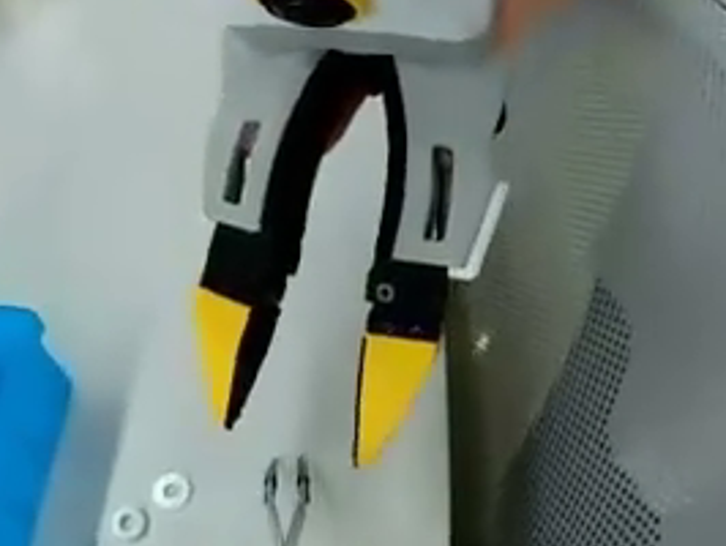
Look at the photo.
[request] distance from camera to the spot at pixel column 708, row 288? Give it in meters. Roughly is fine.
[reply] About 0.19 meters
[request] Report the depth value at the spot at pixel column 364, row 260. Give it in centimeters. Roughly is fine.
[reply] About 29 centimeters
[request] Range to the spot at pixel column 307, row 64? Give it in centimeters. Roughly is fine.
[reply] About 17 centimeters
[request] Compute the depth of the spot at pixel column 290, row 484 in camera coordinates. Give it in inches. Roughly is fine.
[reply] About 9 inches
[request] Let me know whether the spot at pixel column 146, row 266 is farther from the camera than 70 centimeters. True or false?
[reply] False
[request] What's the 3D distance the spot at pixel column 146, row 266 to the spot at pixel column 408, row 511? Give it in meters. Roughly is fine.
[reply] About 0.18 meters
